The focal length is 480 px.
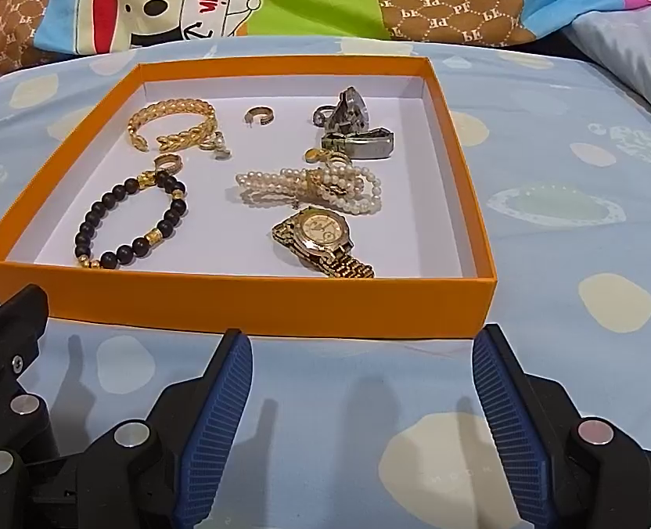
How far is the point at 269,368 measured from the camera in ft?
0.552

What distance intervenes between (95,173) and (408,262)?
0.619 ft

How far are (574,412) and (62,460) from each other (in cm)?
9.5

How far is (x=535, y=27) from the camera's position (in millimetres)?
405

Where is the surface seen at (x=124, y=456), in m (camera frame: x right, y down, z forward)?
(-0.034, 0.033, 0.073)

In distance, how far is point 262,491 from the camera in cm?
13.6

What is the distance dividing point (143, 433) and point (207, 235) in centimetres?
15.2

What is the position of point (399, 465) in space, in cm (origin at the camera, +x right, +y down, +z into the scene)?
(2.2, 6.3, 14.1)

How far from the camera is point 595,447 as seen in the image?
6.8 centimetres

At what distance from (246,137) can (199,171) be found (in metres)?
0.042

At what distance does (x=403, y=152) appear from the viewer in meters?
0.268

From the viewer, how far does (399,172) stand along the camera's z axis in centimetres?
25.4

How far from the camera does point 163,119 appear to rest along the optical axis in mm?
301

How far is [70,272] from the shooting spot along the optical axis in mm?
162

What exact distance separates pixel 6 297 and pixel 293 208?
142 mm

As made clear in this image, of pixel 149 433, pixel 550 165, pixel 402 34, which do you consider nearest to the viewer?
pixel 149 433

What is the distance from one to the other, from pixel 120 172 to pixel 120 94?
0.066m

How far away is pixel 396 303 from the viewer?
16.1 cm

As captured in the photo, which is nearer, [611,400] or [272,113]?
[611,400]

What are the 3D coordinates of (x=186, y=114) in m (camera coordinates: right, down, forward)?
(-0.094, -0.098, 0.305)

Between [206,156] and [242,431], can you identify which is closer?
[242,431]

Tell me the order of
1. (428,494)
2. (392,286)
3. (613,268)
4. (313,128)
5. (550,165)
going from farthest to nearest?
(313,128) > (550,165) > (613,268) > (392,286) > (428,494)

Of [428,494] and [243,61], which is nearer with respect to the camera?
[428,494]
